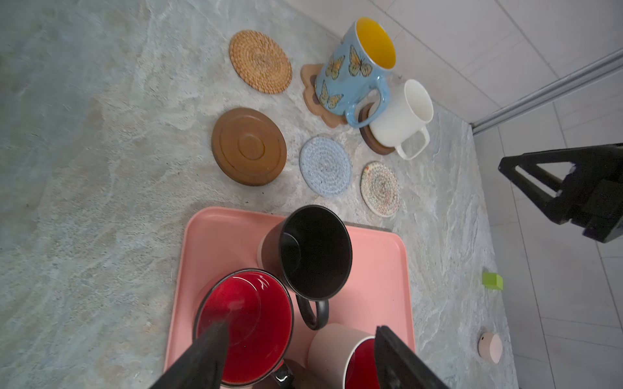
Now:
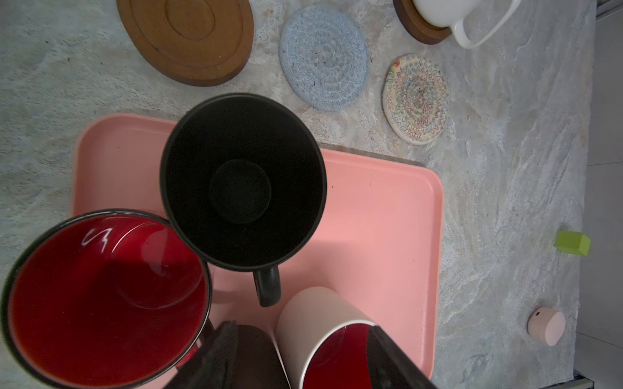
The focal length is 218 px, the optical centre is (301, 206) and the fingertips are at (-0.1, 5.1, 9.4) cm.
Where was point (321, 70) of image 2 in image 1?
[324, 174]
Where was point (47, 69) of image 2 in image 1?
[165, 179]
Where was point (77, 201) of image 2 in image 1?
[183, 265]
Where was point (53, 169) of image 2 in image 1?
[162, 244]
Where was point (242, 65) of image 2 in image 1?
[279, 172]
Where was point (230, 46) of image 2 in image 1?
[273, 162]
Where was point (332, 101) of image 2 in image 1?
[332, 192]
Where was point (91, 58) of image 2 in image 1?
[191, 172]
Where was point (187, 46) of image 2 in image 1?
[249, 164]
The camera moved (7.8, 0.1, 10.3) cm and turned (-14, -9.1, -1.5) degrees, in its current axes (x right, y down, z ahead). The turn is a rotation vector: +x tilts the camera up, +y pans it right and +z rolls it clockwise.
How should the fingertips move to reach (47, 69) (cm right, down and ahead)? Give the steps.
Same point in image 1: (165, 179)
Lens distortion: small
With the camera's turn undone = (165, 179) rotated by (14, 9.1, 1.5) degrees = (204, 124)
Parallax in x = 204 - 47 = 157 px
Pixels from centre = 204 - 301 = -97 px
Depth = (focal length * move right - pixels from centre * move ahead) / parallax = (218 * 7.8 - (-97) * 10.3) / 157 = (1700.4 - (-999.1)) / 157 = 2699.5 / 157 = 17.2 cm
Right of the camera ~ -19.9 cm
Down from the camera ~ -10.2 cm
From the fingertips = (right, down, depth) - fingertips = (-19.9, -10.2, 17.2) - (-0.1, 5.1, 9.4) = (-19.8, -15.3, 7.8) cm
Between the fingers? no
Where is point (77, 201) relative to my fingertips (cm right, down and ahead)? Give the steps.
Same point in image 1: (183, 265)
Lens distortion: small
With the camera's turn undone = (183, 265) rotated by (14, 9.1, 1.5) degrees = (227, 206)
Parallax in x = 227 - 77 = 150 px
Pixels from centre = 227 - 301 = -74 px
Depth = (focal length * move right - pixels from centre * move ahead) / parallax = (218 * 7.8 - (-74) * 10.3) / 150 = (1700.4 - (-762.2)) / 150 = 2462.6 / 150 = 16.4 cm
Right of the camera = (x - centre x) * depth / focal length = (77 - 301) * 16.4 / 218 = -16.9 cm
Down from the camera = (y - centre y) * depth / focal length = (201 - 206) * 16.4 / 218 = -0.4 cm
From the fingertips = (right, down, depth) - fingertips = (-16.9, -0.4, 16.4) - (-0.1, 5.1, 9.4) = (-16.8, -5.5, 7.0) cm
Between the fingers? no
